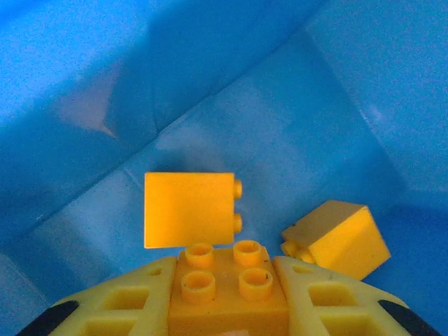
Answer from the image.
Q1. the depth at the orange-yellow lego @ 227,294? Round it. Spell it out.
A1. Seven centimetres

